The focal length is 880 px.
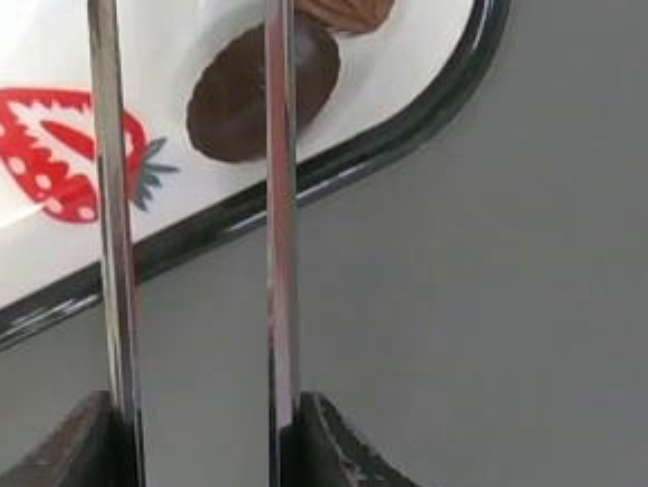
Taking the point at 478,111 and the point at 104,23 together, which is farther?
the point at 478,111

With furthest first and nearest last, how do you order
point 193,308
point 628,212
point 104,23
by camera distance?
point 628,212 > point 193,308 > point 104,23

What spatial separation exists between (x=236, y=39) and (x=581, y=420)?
0.143 m

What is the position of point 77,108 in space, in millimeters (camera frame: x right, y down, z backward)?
(-56, -30, -196)

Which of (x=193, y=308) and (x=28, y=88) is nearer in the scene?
(x=28, y=88)

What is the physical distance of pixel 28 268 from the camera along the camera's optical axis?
0.654 ft

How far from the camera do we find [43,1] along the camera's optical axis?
7.43 inches

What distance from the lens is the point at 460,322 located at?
0.767 feet

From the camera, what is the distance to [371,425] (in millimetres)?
236

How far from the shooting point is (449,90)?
0.665 ft

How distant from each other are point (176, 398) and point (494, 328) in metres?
0.085

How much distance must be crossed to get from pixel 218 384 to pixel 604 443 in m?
0.112

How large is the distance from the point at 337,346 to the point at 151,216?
6.1 centimetres

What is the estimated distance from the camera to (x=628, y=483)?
0.260 meters

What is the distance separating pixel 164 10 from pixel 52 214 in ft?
0.173

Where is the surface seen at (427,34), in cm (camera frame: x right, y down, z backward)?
(2.2, -4.6, -20.1)

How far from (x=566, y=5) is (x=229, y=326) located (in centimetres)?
11.2

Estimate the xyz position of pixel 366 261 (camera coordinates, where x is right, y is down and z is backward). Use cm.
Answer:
(1.0, 0.5, -22.3)

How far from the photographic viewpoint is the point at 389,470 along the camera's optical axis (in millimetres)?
108

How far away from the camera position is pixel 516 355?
0.240 metres

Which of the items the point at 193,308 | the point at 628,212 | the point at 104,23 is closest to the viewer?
the point at 104,23

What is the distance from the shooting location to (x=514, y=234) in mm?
231
